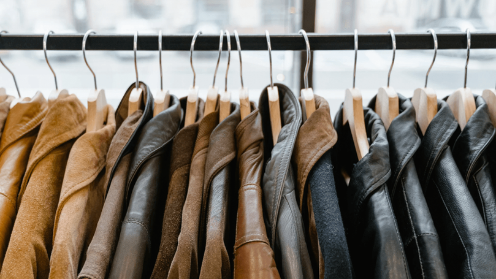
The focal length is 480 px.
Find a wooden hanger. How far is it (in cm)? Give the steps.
Location: (355, 110)
Edges: (354, 30), (359, 159)
Size in pixels = √((359 - 354)² + (159 - 30)²) = 129 px
Real size ≈ 15.3 cm
Depth = focal length · real size / size in pixels = 480 · 15.3 / 129 = 56.9 cm
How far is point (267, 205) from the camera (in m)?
0.483
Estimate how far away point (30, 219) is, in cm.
48.0
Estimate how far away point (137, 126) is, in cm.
53.2
